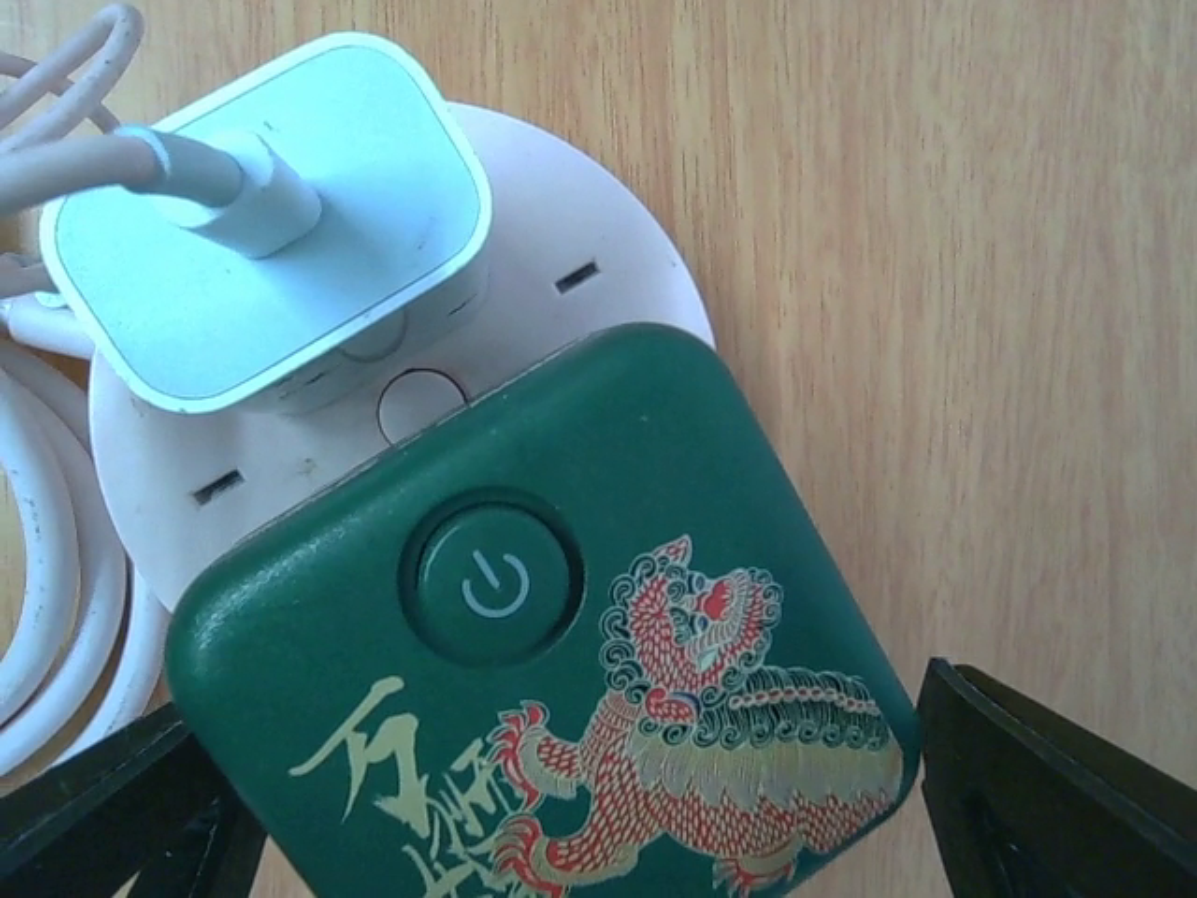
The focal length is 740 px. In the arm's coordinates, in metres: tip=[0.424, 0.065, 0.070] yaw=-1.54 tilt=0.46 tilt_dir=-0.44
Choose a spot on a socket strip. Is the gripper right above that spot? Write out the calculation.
Socket strip: pixel (584, 262)
Going straight down, the gripper lands at: (597, 704)
Error right in the image ≈ 0.005 m
Error up in the image ≈ 0.063 m
Image right, in the arm's axes = (cos(yaw), sin(yaw)) = (cos(-1.54), sin(-1.54)) = (0.031, -1.000)
Image up, in the arm's axes = (-sin(yaw), cos(yaw)) = (1.000, 0.031)
Move = error right × image right + error up × image up = 0.005 × (0.031, -1.000) + 0.063 × (1.000, 0.031) = (0.063, -0.003) m
Target = tip + move = (0.424, 0.065) + (0.063, -0.003) = (0.487, 0.062) m
Length of the move = √(0.063² + (-0.003)²) = 0.063 m
Lined up (within 0.02 m)? 0.063 ≥ 0.02, so no
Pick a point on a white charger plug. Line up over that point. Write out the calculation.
White charger plug: pixel (244, 309)
Going straight down, the gripper lands at: (597, 704)
Error right in the image ≈ -0.039 m
Error up in the image ≈ 0.049 m
Image right, in the arm's axes = (cos(yaw), sin(yaw)) = (cos(-1.54), sin(-1.54)) = (0.031, -1.000)
Image up, in the arm's axes = (-sin(yaw), cos(yaw)) = (1.000, 0.031)
Move = error right × image right + error up × image up = -0.039 × (0.031, -1.000) + 0.049 × (1.000, 0.031) = (0.048, 0.041) m
Target = tip + move = (0.424, 0.065) + (0.048, 0.041) = (0.472, 0.106) m
Length of the move = √(0.048² + 0.041²) = 0.063 m
Lined up before the move (within 0.02 m)? 0.063 ≥ 0.02, so no
